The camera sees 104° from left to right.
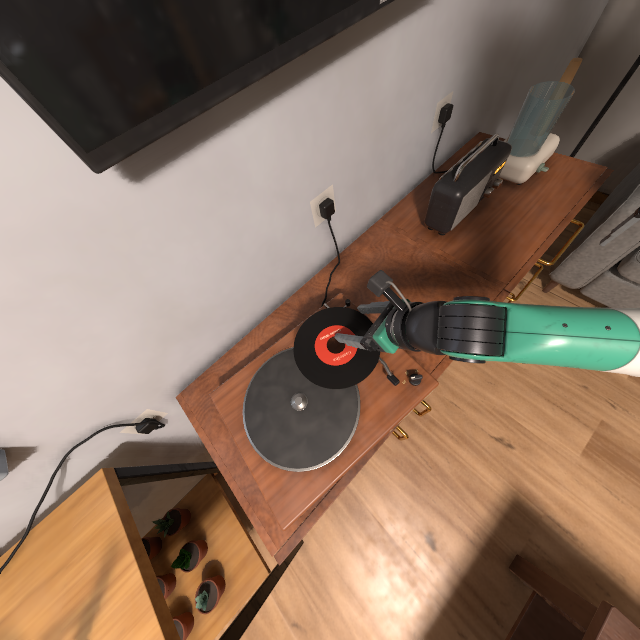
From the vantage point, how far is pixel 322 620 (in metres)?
0.930

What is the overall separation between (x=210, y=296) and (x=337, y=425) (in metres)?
0.386

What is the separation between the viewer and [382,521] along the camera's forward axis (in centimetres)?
103.5

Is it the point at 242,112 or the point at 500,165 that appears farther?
the point at 500,165

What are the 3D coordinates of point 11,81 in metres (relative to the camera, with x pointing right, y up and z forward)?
(-0.248, 0.192, 0.201)

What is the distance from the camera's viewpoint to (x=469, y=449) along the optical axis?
1.102 m

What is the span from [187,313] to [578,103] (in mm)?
2246

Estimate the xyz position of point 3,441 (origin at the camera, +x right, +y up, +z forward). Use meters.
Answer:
(-0.549, -0.211, 0.434)

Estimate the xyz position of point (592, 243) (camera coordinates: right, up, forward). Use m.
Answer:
(1.107, 0.311, 1.017)

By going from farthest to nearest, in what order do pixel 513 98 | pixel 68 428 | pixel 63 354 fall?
pixel 513 98 > pixel 68 428 > pixel 63 354

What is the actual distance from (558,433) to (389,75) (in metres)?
1.447

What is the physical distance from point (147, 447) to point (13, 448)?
1.022 ft

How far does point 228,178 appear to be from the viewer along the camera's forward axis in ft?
1.421

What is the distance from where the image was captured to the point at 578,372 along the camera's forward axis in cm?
117.5

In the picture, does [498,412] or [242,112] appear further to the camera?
[498,412]

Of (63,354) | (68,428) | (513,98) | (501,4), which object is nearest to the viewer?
(63,354)

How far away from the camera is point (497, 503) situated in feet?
3.298

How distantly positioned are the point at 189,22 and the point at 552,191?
1.007 metres

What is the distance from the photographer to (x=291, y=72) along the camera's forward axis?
40.3cm

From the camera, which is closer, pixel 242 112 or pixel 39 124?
pixel 39 124

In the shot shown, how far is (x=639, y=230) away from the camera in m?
0.892

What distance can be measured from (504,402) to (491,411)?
0.254 ft

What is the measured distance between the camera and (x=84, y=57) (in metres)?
0.218
